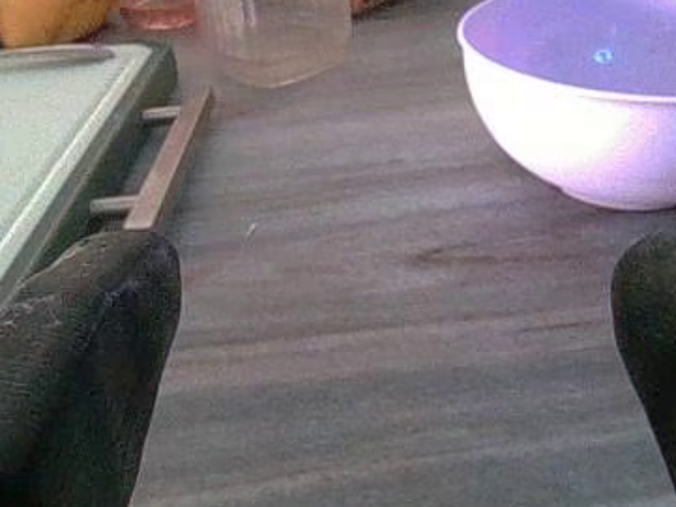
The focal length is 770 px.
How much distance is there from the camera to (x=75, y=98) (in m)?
0.367

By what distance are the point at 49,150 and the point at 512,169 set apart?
0.197 meters

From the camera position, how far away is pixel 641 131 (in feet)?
0.759

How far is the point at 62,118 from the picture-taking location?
13.62 inches

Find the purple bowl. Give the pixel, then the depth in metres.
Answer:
(652, 81), 0.316 metres

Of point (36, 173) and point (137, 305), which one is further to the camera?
point (36, 173)

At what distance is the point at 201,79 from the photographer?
0.424 m

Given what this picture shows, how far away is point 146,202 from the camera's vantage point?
0.922 feet

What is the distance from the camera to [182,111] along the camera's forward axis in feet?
1.157

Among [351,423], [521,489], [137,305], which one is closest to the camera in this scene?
[137,305]

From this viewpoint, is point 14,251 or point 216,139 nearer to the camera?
point 14,251

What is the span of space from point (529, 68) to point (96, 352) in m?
0.279

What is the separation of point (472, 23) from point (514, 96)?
60 millimetres

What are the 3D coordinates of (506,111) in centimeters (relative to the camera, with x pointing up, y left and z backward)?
(5.0, -5.8, -25.6)

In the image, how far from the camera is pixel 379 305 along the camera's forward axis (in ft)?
0.805

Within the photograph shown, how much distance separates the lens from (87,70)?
40.0 centimetres

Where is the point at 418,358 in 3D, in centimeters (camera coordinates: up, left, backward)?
(-3.1, -2.4, -22.4)
